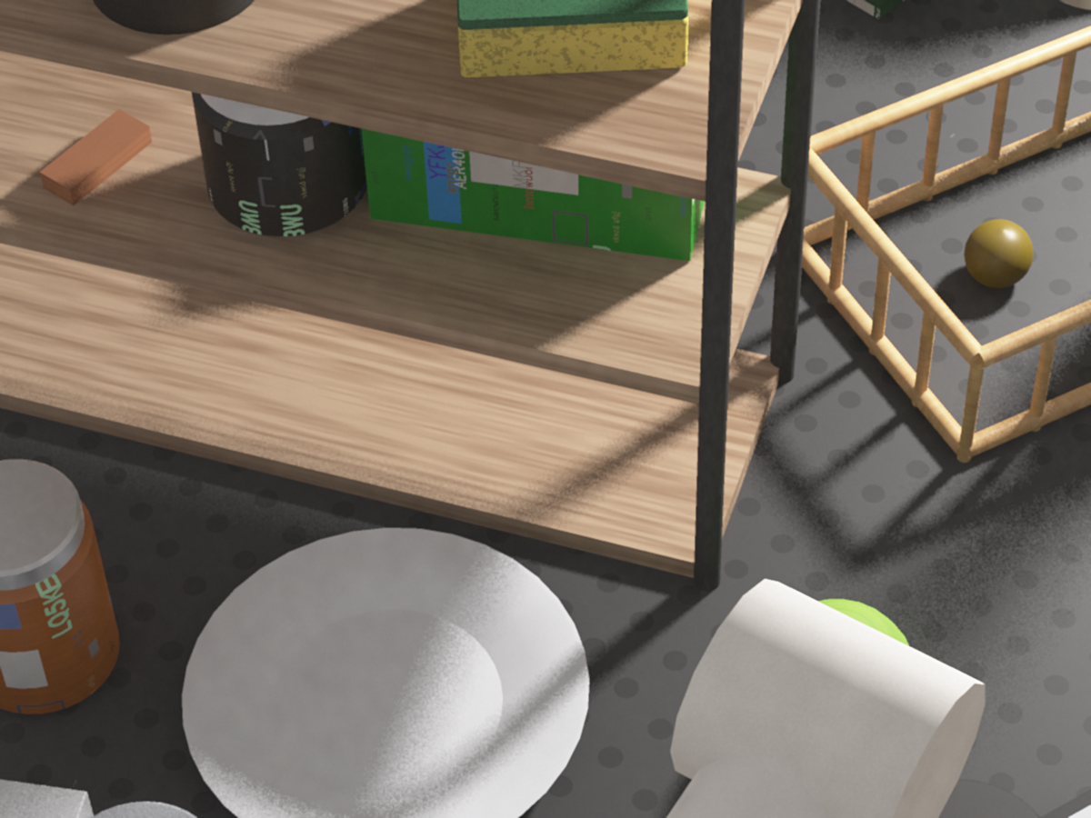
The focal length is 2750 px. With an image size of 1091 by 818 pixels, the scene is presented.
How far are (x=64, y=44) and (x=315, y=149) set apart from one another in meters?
0.139

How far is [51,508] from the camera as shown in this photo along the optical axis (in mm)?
1357

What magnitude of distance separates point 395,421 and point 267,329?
0.104 metres

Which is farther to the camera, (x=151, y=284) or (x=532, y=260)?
(x=151, y=284)

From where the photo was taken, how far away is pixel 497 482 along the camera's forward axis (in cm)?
150.0

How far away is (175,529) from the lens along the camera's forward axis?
1500mm

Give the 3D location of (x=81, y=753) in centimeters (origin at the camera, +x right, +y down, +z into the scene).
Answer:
(-23.8, 17.7, 140.6)

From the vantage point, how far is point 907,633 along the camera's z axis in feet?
4.737

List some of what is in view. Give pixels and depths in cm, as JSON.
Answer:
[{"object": "ball", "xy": [998, 254], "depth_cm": 157.5}, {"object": "block", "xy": [95, 157], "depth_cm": 145.2}]

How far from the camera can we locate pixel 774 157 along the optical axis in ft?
5.510

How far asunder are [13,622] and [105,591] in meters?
0.062

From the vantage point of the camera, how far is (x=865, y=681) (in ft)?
2.728

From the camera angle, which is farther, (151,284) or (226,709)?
(151,284)

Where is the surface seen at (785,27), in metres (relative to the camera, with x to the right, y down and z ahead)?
(0.115, -0.183, 1.316)

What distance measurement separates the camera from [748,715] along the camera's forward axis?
83.6 cm

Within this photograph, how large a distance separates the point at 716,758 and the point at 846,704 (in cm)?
4.6

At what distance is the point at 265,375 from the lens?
155.4 cm

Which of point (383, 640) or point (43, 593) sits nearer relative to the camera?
point (43, 593)
